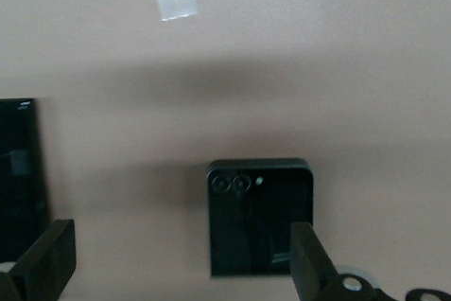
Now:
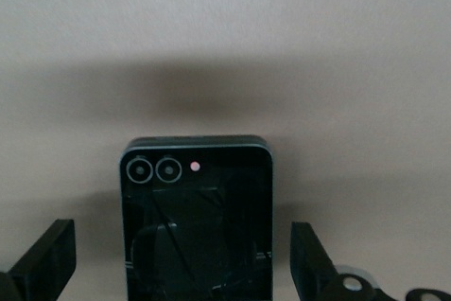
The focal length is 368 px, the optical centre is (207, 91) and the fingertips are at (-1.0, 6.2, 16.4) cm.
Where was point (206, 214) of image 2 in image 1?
[268, 211]
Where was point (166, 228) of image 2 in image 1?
[240, 222]
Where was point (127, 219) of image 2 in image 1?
[212, 215]
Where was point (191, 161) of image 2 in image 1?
[256, 177]
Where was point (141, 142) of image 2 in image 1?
[220, 163]
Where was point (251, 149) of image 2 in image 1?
[298, 169]
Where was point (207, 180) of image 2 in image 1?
[267, 189]
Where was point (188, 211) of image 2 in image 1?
[255, 210]
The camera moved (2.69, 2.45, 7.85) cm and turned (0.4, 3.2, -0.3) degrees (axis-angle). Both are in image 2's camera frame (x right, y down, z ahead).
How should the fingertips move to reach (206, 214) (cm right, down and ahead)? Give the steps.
Same point in image 1: (268, 211)
Lens distortion: small
Without the rotation = (268, 211) rotated by (-0.4, -3.2, 0.3) degrees = (247, 213)
Parallax in x = 247 − 206 = 41 px
Pixels from centre = 247 − 207 = 40 px
Depth = (focal length × move right − pixels from centre × move ahead) ÷ parallax = (368 × 2.69 − 40 × 7.85) ÷ 41 = (989.92 − 314) ÷ 41 = 675.92 ÷ 41 = 16.5 cm
Right of the camera = (x − centre x) × depth ÷ focal length = (206 − 207) × 16.5 ÷ 368 = 0.0 cm
Down from the camera = (y − centre y) × depth ÷ focal length = (214 − 91) × 16.5 ÷ 368 = 5.5 cm
From the fingertips = (right, down, depth) − fingertips = (0.0, 5.5, 16.5) − (-1.0, 6.2, 16.4) = (1.0, -0.7, 0.1) cm
Between the fingers? yes
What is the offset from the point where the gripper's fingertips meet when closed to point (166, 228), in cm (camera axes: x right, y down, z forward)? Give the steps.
Same point in image 1: (240, 222)
Lens distortion: small
Without the rotation = (240, 222) rotated by (-0.4, -3.2, 0.3) degrees = (219, 225)
Parallax in x = 219 − 166 = 53 px
Pixels from centre = 219 − 207 = 12 px
Depth = (focal length × move right − pixels from centre × move ahead) ÷ parallax = (368 × 2.69 − 12 × 7.85) ÷ 53 = (989.92 − 94.2) ÷ 53 = 895.72 ÷ 53 = 16.9 cm
Right of the camera = (x − centre x) × depth ÷ focal length = (166 − 207) × 16.9 ÷ 368 = -1.9 cm
Down from the camera = (y − centre y) × depth ÷ focal length = (228 − 91) × 16.9 ÷ 368 = 6.3 cm
From the fingertips = (right, down, depth) − fingertips = (-1.9, 6.3, 16.9) − (-1.0, 6.2, 16.4) = (-0.9, 0.1, 0.5) cm
Between the fingers? yes
